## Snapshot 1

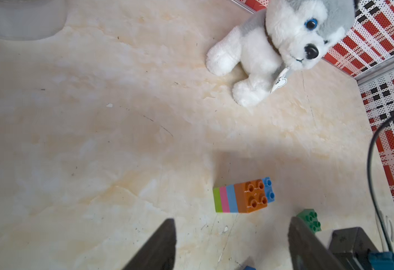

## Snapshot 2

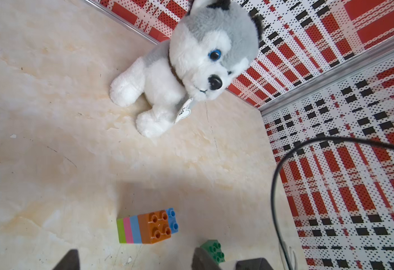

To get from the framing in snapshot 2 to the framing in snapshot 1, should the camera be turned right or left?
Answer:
left
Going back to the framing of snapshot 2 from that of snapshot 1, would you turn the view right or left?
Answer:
right
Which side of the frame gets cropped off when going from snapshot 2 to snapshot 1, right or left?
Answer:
right
